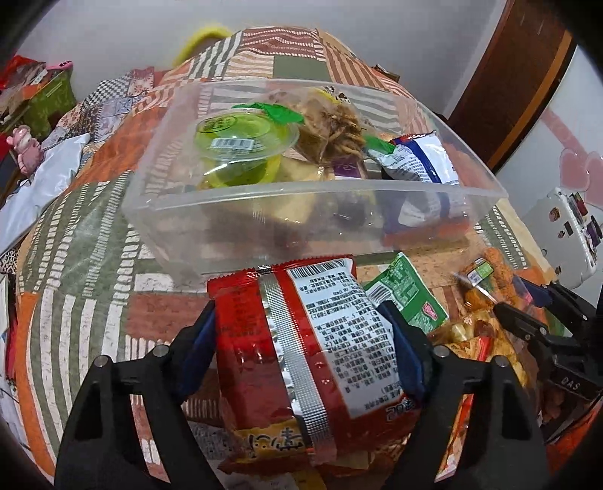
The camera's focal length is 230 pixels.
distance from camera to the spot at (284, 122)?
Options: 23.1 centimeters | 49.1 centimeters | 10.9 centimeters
10.9 centimeters
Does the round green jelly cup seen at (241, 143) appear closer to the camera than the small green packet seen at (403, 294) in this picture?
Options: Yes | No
Yes
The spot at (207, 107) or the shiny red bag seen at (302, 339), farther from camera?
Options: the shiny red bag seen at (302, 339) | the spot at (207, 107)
the spot at (207, 107)
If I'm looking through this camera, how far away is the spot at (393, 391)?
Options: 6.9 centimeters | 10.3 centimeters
6.9 centimeters
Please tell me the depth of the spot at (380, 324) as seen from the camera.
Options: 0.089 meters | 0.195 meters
0.089 meters
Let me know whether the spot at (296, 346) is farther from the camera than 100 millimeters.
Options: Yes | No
No
